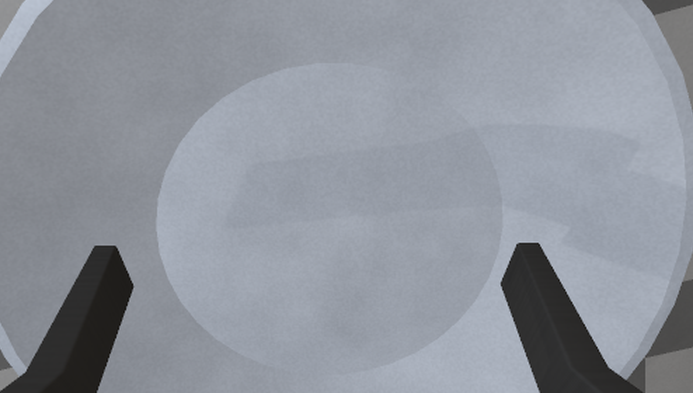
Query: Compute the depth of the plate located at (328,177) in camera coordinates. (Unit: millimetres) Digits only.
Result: 116
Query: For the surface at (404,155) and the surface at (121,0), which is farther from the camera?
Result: surface at (404,155)
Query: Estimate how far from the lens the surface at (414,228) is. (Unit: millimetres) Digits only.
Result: 123
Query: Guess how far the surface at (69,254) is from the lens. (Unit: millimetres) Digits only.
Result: 107
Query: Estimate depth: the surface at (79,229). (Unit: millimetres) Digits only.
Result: 107
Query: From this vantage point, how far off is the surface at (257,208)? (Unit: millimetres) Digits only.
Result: 117
